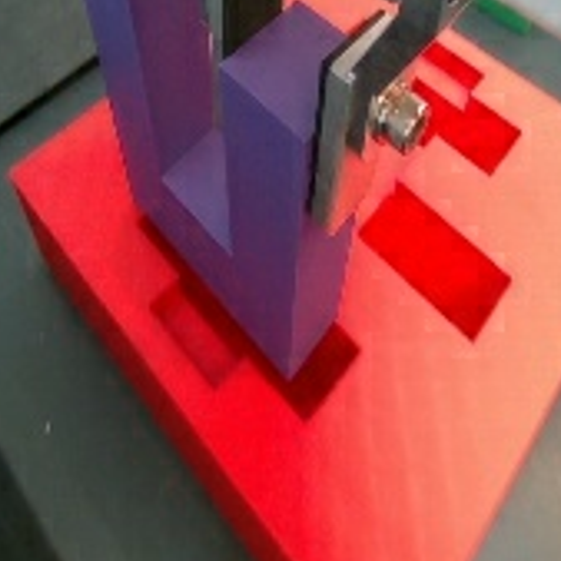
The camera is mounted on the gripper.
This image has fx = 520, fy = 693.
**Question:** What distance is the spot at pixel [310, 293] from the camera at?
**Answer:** 7.0 inches.

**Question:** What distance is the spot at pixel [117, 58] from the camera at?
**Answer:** 7.1 inches.

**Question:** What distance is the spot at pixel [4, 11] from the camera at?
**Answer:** 12.7 inches.

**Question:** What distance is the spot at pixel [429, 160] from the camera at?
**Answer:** 10.1 inches.

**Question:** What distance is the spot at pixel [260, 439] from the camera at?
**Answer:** 7.5 inches.

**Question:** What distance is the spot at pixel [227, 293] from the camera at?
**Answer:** 8.1 inches.

